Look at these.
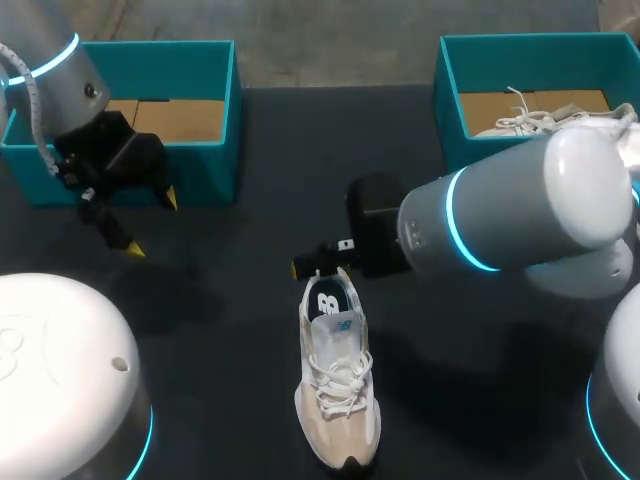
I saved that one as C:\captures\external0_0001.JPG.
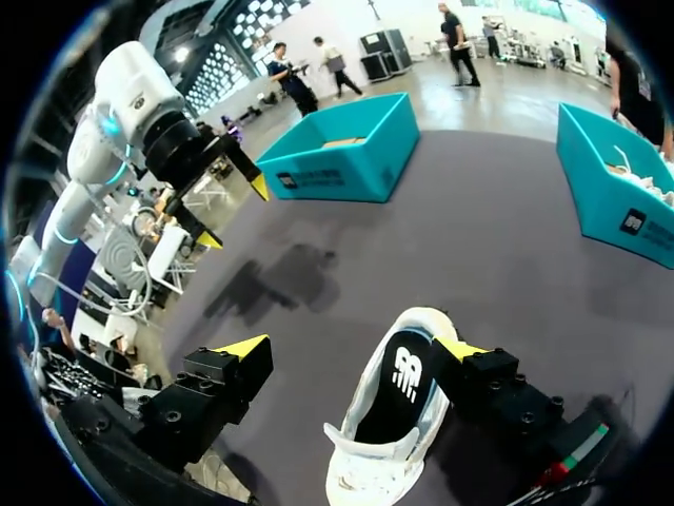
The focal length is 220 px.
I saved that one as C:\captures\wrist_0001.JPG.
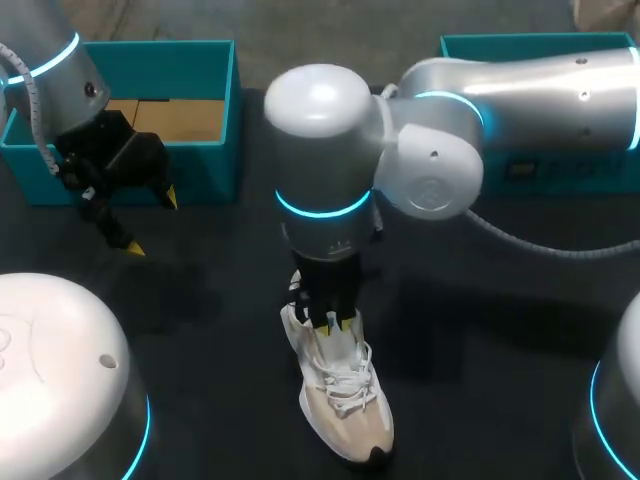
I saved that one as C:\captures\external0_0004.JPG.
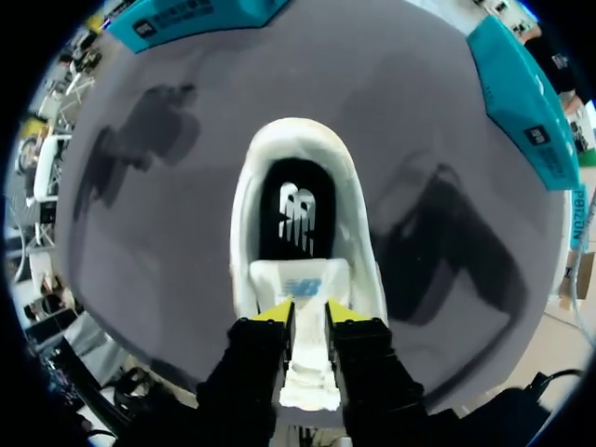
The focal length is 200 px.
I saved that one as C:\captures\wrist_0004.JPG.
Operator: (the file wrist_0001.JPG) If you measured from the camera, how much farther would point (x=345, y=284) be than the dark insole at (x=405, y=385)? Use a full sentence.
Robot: The additional distance from the camera to point (x=345, y=284), beyond the dark insole at (x=405, y=385), is 18.3 cm.
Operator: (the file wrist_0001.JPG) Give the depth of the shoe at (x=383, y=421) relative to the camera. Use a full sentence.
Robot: Along the camera's viewing axis, the shoe at (x=383, y=421) is 19.8 cm out.
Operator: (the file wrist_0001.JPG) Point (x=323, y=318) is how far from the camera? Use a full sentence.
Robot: The depth of point (x=323, y=318) is 35.3 cm.
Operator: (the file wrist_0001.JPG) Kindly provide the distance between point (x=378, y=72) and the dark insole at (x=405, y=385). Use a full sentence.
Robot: Taking depth into account, point (x=378, y=72) and the dark insole at (x=405, y=385) are 587.3 cm apart.
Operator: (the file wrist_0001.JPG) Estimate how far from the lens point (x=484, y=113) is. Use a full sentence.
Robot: Relative to the camera, point (x=484, y=113) sits at a depth of 198.2 cm.
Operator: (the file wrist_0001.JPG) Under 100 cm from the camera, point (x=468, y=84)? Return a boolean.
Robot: False
